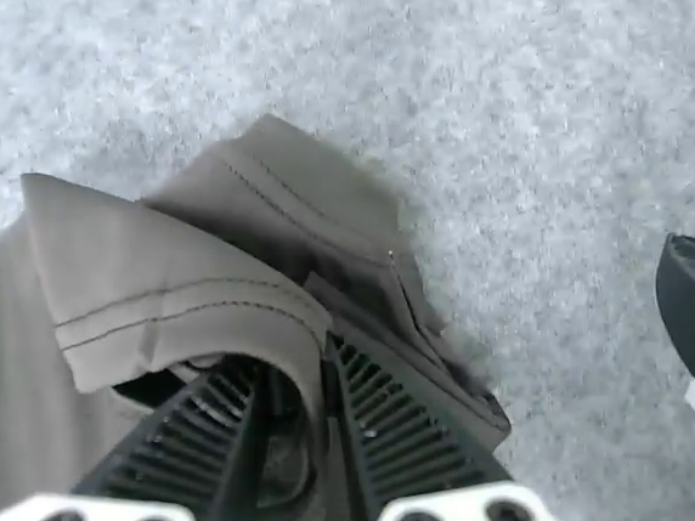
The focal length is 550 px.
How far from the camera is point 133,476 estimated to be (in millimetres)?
83

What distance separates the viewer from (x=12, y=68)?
0.192m

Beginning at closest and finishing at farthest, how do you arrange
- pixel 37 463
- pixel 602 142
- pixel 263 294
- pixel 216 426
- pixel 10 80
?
1. pixel 216 426
2. pixel 263 294
3. pixel 37 463
4. pixel 10 80
5. pixel 602 142

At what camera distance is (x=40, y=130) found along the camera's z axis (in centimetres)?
19.0

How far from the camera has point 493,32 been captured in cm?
21.6

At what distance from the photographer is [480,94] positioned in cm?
21.2

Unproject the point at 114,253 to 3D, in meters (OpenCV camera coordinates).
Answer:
(-0.056, -0.002, 0.132)

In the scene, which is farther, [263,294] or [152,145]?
[152,145]

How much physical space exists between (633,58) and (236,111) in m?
0.158

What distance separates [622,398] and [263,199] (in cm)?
14.7

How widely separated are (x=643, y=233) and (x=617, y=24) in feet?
0.277

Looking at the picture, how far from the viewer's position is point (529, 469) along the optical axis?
0.647 ft

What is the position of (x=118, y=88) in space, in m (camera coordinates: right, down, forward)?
(-0.083, -0.062, 0.196)

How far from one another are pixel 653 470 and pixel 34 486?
205 millimetres

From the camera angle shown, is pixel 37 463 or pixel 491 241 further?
pixel 491 241

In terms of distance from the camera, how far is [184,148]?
0.643 ft

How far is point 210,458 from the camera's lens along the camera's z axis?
0.287ft

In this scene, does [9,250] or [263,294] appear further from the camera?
[9,250]

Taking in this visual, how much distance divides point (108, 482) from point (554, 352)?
0.541 ft

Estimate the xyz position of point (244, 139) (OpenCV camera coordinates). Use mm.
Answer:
(-36, -42, 191)

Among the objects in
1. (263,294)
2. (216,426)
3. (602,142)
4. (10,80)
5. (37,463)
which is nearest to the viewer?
(216,426)

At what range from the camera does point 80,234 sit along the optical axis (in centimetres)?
13.5

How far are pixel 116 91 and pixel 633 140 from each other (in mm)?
196
